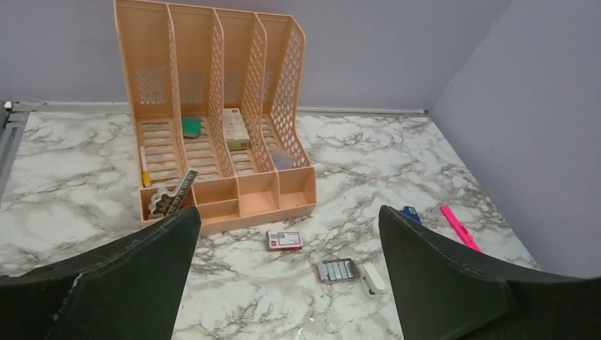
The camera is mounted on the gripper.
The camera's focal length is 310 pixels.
distance from camera to point (382, 172)? Use a full sentence.
From where the picture was taken, point (382, 172) is about 0.818 m away.
Along the viewing direction, how far away is point (385, 78)? Use a full sentence.
From where the picture was taken, point (385, 78) is about 0.914 m away.
What's the distance between point (382, 172) and point (89, 125)? Use a full sentence.
Measured in 3D, the distance from point (382, 172) to point (89, 125) is 0.699 m.
Point (23, 86) is how far from the camera? Use a full sentence.
Point (23, 86) has a depth from the camera of 0.626 m.
Report the depth value at point (82, 107). Use a full sentence.
The z-distance from the camera to point (82, 107) is 0.683 m.
